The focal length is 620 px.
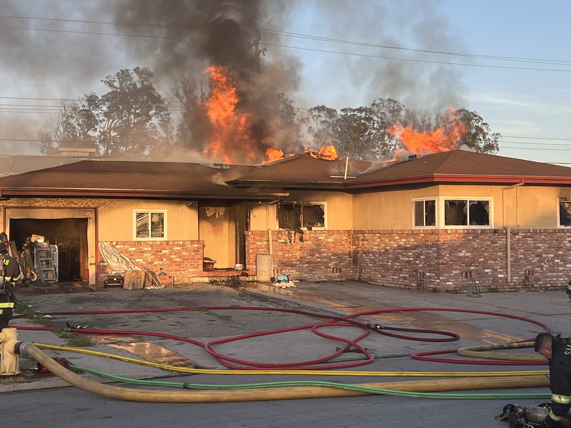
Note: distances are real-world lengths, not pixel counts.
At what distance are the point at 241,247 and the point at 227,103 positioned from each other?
23.8 feet

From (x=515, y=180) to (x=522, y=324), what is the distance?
615cm

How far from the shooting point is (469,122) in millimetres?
40469

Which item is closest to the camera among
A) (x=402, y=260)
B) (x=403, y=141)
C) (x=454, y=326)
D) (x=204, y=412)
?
(x=204, y=412)

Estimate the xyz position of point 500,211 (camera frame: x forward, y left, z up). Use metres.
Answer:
(17.52, -6.10, 0.06)

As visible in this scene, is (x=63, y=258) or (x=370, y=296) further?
(x=63, y=258)

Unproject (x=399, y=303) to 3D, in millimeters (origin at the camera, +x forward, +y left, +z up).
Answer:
(14898, -2763, -2165)

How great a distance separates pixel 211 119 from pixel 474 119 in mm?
21943

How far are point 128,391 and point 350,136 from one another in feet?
140

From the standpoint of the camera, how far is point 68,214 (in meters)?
17.8

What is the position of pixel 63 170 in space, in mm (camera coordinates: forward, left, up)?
(19641, 7065, 1371)

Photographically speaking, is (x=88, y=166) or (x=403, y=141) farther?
(x=403, y=141)

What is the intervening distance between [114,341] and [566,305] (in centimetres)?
1056

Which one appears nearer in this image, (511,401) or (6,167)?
(511,401)

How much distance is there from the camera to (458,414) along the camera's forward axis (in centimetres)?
592

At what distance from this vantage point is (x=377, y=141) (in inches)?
1855

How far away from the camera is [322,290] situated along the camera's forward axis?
17359 millimetres

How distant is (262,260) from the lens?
18.8 m

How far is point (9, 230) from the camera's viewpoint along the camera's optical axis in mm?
17516

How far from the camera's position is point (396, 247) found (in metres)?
18.3

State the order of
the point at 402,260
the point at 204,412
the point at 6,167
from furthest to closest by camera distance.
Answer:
the point at 6,167, the point at 402,260, the point at 204,412

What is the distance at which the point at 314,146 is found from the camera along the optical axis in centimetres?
2880

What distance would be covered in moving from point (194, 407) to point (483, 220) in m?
13.1
